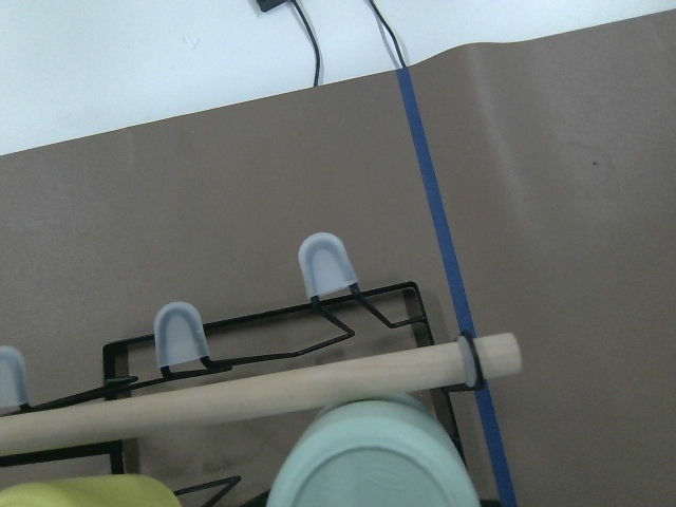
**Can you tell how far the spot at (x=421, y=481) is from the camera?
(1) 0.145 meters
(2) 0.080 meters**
(1)

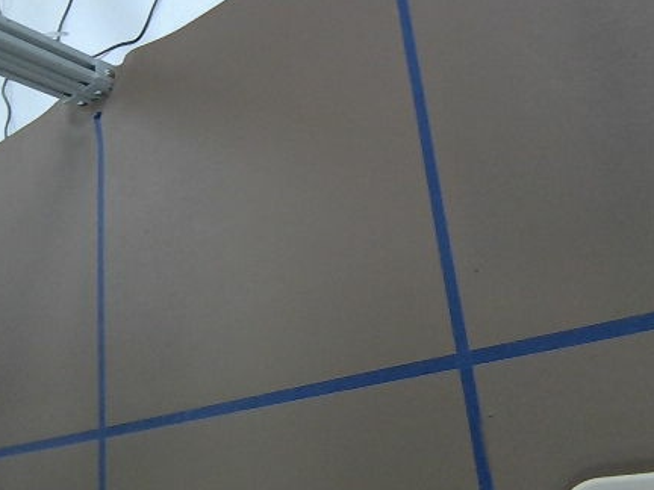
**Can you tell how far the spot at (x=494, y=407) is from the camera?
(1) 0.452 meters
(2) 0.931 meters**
(1)

